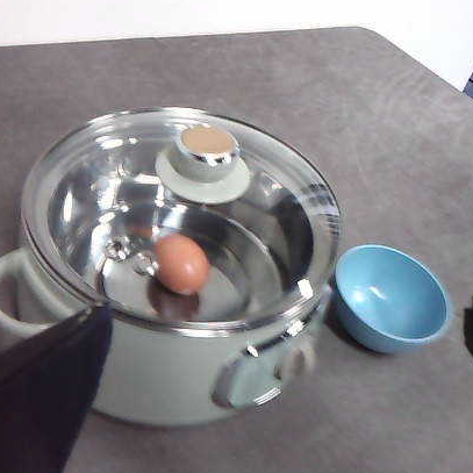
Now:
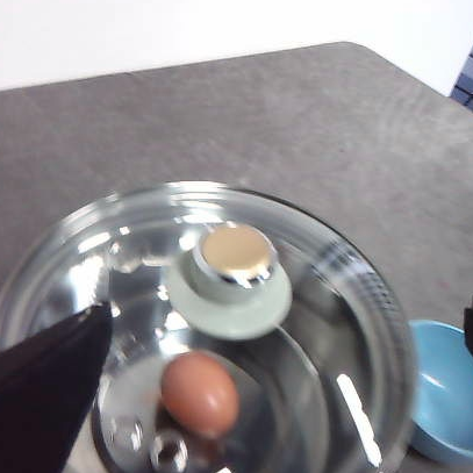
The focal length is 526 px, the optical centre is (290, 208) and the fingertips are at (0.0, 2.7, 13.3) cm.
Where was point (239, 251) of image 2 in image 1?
[211, 144]
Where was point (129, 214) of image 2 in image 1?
[137, 128]
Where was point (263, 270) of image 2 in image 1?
[226, 155]
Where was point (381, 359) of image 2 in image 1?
[321, 245]
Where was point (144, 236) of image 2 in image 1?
[147, 145]
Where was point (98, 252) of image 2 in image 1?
[110, 152]
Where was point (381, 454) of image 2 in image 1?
[313, 291]
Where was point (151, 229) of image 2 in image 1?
[154, 142]
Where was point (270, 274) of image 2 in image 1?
[232, 160]
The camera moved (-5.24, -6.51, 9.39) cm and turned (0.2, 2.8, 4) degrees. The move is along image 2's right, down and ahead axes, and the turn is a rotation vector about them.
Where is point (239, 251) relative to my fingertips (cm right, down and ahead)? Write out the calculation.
Same point in image 1: (211, 144)
Lens distortion: small
With the camera's turn undone = (211, 144) rotated by (-0.2, -2.8, -4) degrees = (180, 152)
Disparity in y = 152 - 251 = -99 px
Pixels from centre = 152 - 208 = -56 px
Depth = (focal length * move down - pixels from centre * move ahead) / disparity = (526 * (-6.51) - (-56) * 9.39) / (-99) = (-3424.26 - (-525.84)) / (-99) = -2898.42 / (-99) = 29.3 cm
Right of the camera = (x - centre x) * depth / focal length = (239 - 290) * 29.3 / 526 = -2.8 cm
Down from the camera = (y - centre y) * depth / focal length = (251 - 208) * 29.3 / 526 = 2.4 cm
Offset = (right, down, depth) - fingertips = (-2.8, 2.4, 29.3) - (0.0, 2.7, 13.3) = (-2.8, -0.3, 16.0) cm
Between the fingers? no
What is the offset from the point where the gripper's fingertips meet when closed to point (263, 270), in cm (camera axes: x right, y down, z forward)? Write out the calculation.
Same point in image 1: (226, 155)
Lens distortion: small
With the camera's turn undone = (226, 155) rotated by (-0.2, -2.8, -4) degrees = (196, 162)
Disparity in y = 162 - 270 = -108 px
Pixels from centre = 162 - 208 = -46 px
Depth = (focal length * move down - pixels from centre * move ahead) / disparity = (526 * (-6.51) - (-46) * 9.39) / (-108) = (-3424.26 - (-431.94)) / (-108) = -2992.32 / (-108) = 27.7 cm
Right of the camera = (x - centre x) * depth / focal length = (263 - 290) * 27.7 / 526 = -1.4 cm
Down from the camera = (y - centre y) * depth / focal length = (270 - 208) * 27.7 / 526 = 3.3 cm
Offset = (right, down, depth) - fingertips = (-1.4, 3.3, 27.7) - (0.0, 2.7, 13.3) = (-1.4, 0.6, 14.4) cm
Between the fingers? no
